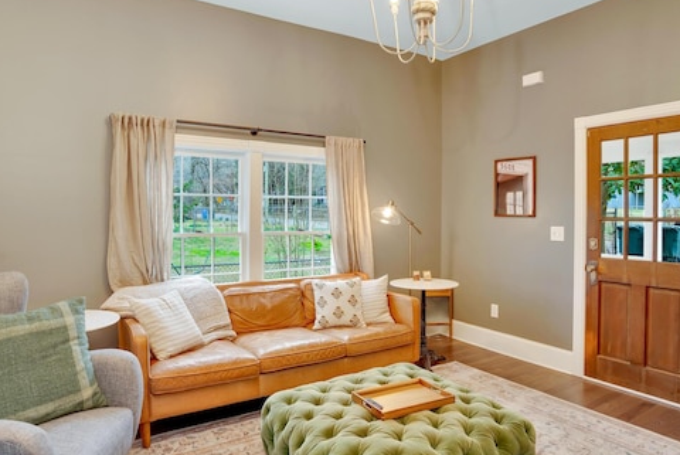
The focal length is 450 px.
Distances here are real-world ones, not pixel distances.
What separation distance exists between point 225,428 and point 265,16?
3222 millimetres

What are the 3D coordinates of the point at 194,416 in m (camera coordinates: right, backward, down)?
(-0.96, -3.03, 1.26)

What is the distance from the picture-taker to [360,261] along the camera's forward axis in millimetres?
4284

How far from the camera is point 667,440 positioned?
8.53ft

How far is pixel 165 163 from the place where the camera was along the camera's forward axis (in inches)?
135

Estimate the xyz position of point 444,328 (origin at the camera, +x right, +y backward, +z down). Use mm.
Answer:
(1161, -4992, 1117)

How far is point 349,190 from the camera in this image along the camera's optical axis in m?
4.21

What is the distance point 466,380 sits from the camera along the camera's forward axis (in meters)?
3.57

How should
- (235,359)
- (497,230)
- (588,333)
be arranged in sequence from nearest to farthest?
(235,359) → (588,333) → (497,230)

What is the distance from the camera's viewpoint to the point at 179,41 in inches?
141

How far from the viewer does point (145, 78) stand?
3.45 metres

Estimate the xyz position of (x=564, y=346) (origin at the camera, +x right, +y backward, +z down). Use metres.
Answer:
(1.93, -3.81, 1.02)

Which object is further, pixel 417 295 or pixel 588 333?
pixel 417 295

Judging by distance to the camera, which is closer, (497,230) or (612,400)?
(612,400)

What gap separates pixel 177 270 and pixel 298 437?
209cm

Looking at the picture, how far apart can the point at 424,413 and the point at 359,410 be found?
0.30 m

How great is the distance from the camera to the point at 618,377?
135 inches

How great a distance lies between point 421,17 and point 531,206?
2.42 metres

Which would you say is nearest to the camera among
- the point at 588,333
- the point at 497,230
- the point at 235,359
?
the point at 235,359

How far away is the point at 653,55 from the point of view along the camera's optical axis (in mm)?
3245

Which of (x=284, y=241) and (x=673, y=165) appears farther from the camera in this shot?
(x=284, y=241)

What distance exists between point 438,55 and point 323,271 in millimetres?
2605

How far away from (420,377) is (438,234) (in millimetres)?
2705
